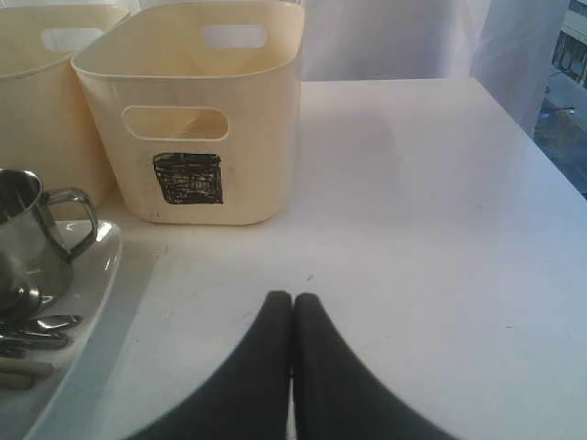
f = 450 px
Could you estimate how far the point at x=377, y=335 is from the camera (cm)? Approximately 31.6 cm.
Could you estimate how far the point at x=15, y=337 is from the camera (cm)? Approximately 29.9 cm.
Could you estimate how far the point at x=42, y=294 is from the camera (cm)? Approximately 31.7 cm.
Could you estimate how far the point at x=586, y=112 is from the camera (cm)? Approximately 237.0 cm.
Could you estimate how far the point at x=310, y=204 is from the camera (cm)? Approximately 44.3 cm.
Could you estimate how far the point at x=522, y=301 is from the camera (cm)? Approximately 33.9 cm.
